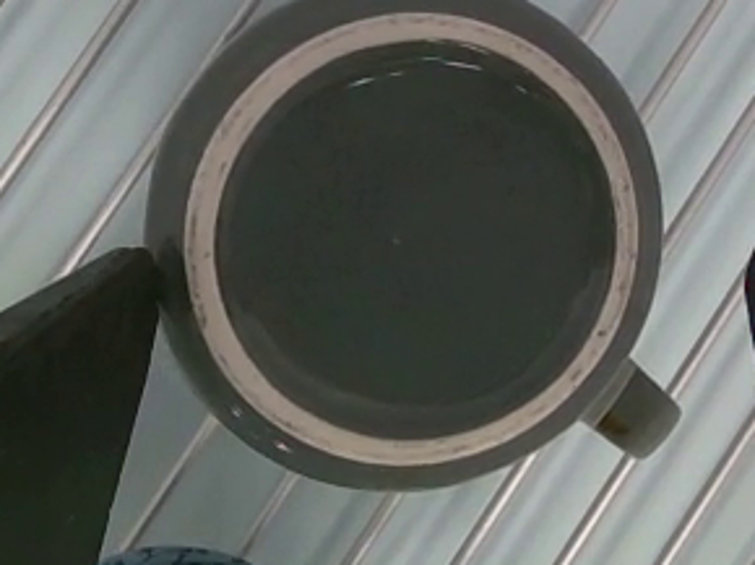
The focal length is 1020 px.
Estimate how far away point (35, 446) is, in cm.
11.2
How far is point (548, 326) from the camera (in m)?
0.165
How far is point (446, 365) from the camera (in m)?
0.163
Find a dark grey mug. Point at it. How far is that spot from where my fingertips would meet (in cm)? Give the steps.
Where the fingertips would meet: pixel (449, 269), depth ≈ 14.9 cm
Dark grey mug: pixel (404, 204), depth ≈ 16.1 cm
Ahead = object depth − fingertip depth = 16.1 − 14.9 = 1.2 cm
Right of the fingertips ≈ -0.7 cm
Down from the fingertips ≈ -0.9 cm
Straight-line distance = √(ahead² + right² + down²) = √(1.2² + (-0.7)² + (-0.9)²) = 1.7 cm
